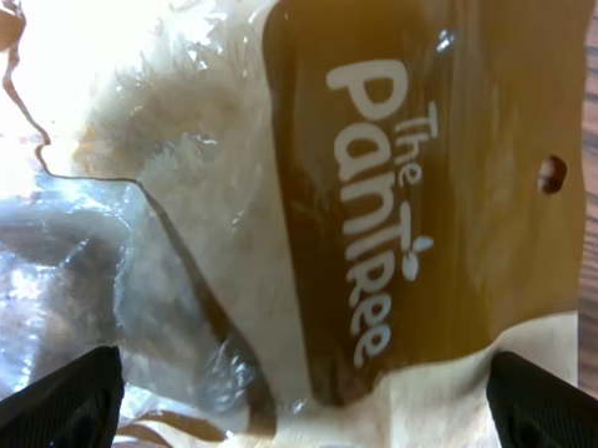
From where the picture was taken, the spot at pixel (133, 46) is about 8.4cm away.
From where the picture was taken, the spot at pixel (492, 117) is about 8.2cm away.
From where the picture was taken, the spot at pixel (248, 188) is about 8.4cm away.
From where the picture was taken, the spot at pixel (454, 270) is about 8.7cm away.
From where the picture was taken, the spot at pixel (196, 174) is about 8.5cm away.
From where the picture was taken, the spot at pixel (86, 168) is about 8.8cm away.
